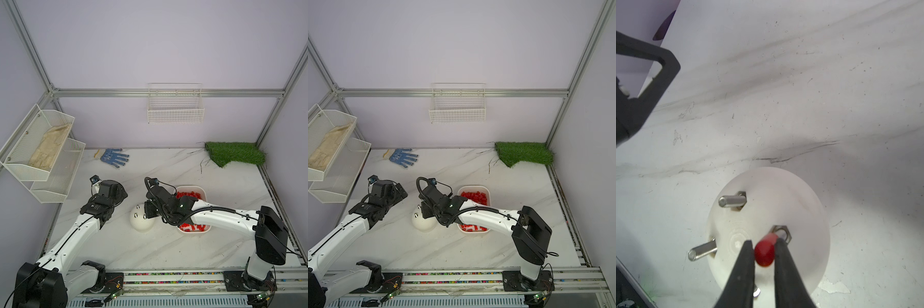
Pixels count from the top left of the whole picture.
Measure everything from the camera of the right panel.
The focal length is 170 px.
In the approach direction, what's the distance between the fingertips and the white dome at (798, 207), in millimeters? Around 38 mm
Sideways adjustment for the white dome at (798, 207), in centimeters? Right 3 cm
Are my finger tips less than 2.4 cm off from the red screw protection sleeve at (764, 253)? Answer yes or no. Yes
